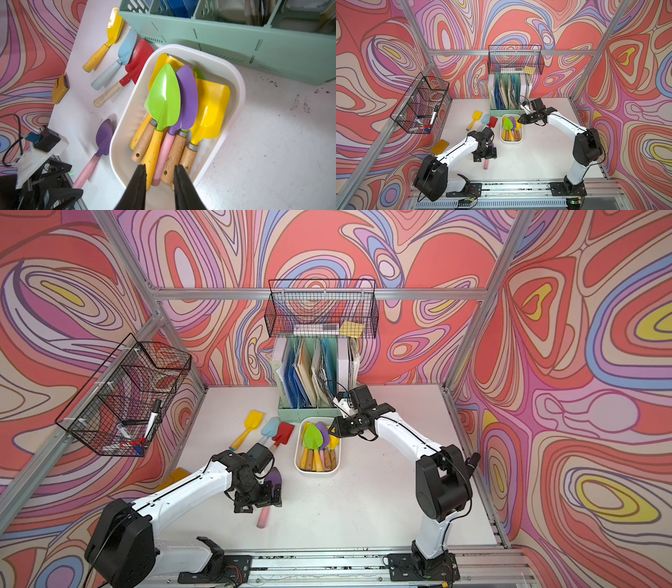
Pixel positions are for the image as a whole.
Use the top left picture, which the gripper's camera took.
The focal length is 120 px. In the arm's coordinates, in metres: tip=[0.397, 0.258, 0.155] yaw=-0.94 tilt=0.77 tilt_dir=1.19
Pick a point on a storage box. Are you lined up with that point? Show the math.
Storage box: pixel (181, 49)
Spot straight below the gripper: (194, 148)
Gap right in the image ≈ -0.004 m
Gap up in the image ≈ 0.145 m
Image right, in the arm's axes = (cos(yaw), sin(yaw)) = (cos(-0.94), sin(-0.94)) = (0.590, -0.808)
Image up, in the arm's axes = (-sin(yaw), cos(yaw)) = (0.808, 0.590)
Move = gap right × image right + gap up × image up = -0.004 × (0.590, -0.808) + 0.145 × (0.808, 0.590) = (0.115, 0.089) m
New position = tip + move = (0.397, 0.258) + (0.115, 0.089) = (0.512, 0.347) m
Length of the move = √(0.115² + 0.089²) = 0.145 m
Lined up (within 0.02 m)? 0.145 ≥ 0.02, so no
